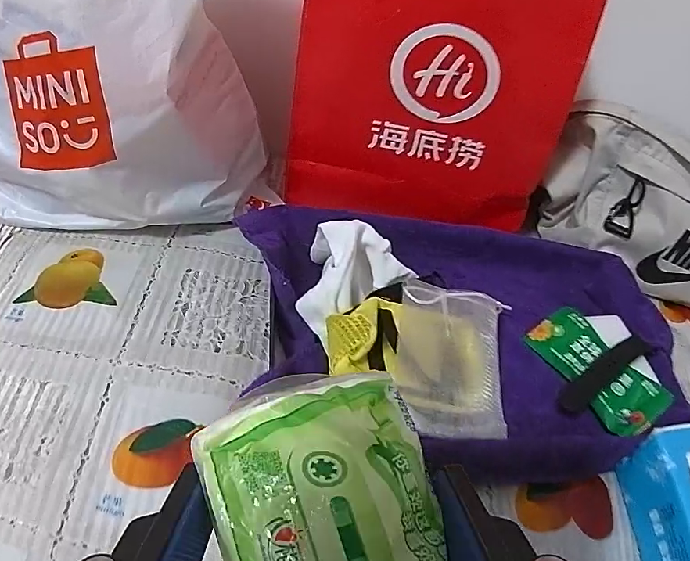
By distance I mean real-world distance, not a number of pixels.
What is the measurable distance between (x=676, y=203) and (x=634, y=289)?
11.0 centimetres

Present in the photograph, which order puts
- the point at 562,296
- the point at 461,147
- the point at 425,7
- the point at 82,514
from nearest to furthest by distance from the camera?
the point at 82,514 → the point at 425,7 → the point at 461,147 → the point at 562,296

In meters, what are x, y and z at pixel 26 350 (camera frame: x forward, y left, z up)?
(0.278, 0.220, -0.041)

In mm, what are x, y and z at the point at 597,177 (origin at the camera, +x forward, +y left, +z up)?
(424, -248, 110)

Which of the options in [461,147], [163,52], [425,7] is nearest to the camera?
[163,52]

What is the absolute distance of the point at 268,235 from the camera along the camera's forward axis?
35.0 cm

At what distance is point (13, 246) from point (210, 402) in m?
0.243

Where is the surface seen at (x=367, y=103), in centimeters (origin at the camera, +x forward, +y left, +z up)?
(37.1, -1.9, 14.4)

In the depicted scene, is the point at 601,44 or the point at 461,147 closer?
the point at 461,147

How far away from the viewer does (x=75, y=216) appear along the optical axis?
0.356 m

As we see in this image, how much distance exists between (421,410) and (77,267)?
281 mm

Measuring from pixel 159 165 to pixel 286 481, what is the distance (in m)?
0.286

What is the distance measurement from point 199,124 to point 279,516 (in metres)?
0.291

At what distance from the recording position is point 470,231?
0.410 meters

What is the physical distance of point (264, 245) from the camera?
33.3cm

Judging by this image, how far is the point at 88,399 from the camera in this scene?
0.864 ft

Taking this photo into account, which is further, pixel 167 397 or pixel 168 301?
pixel 168 301

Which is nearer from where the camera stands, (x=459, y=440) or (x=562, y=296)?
(x=459, y=440)

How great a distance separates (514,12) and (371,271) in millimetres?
231

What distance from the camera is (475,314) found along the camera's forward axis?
0.317 meters

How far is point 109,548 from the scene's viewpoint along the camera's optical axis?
20.1cm

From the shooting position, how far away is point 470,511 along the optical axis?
0.087m

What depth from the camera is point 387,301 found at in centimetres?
31.3
